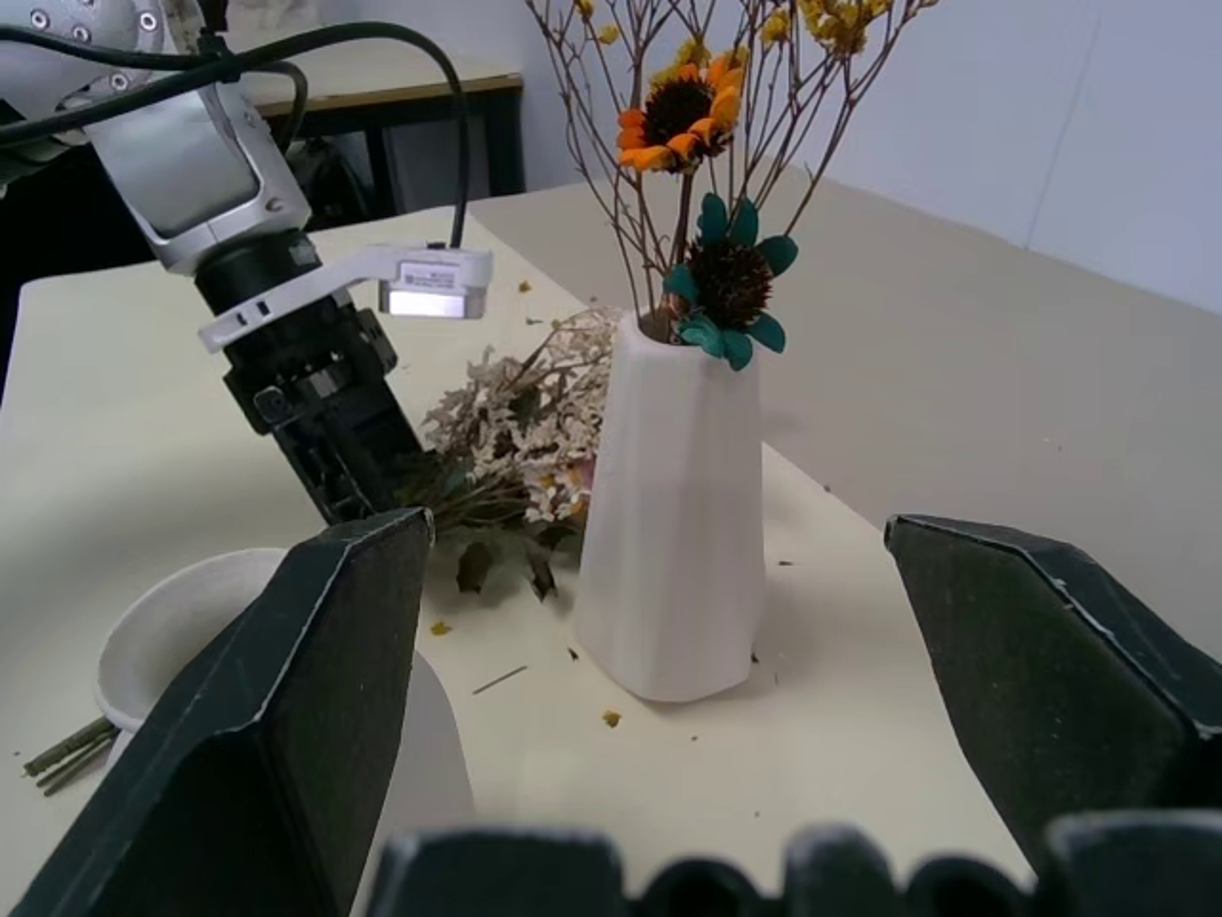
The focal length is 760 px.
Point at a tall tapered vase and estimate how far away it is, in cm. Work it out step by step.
Location: (673, 554)
Edges: (592, 501), (760, 527)
Size in the image = √((760 − 592)² + (527 − 501)²) = 170 px
True size ≈ 5.9 cm
Distance from the camera = focal length × true size ÷ size in the image = 760 × 5.9 ÷ 170 = 26.4 cm
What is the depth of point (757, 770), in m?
0.270
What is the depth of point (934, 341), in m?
0.540
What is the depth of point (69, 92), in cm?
26.1
